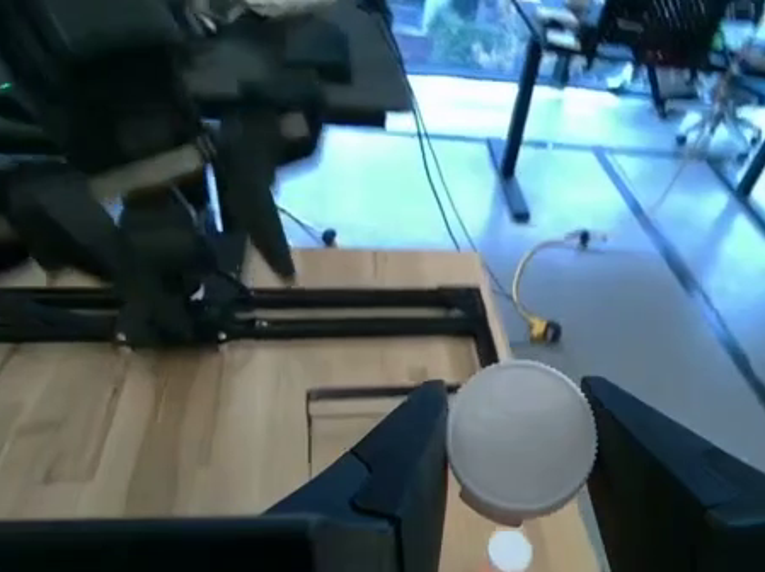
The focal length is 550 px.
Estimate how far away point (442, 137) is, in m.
2.968
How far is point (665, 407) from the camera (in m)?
1.843
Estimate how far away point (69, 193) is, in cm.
22.1
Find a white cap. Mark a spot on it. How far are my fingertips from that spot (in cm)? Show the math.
Where the fingertips would meet: pixel (519, 400), depth: about 10.9 cm
White cap: pixel (520, 423), depth: about 9.1 cm
Ahead = object depth - fingertip depth = 9.1 - 10.9 = -1.8 cm
Right of the fingertips: about -0.2 cm
Down from the fingertips: about 0.1 cm
Total distance = sqrt(ahead^2 + right^2 + down^2) = sqrt((-1.8)^2 + (-0.2)^2 + 0.1^2) = 1.8 cm
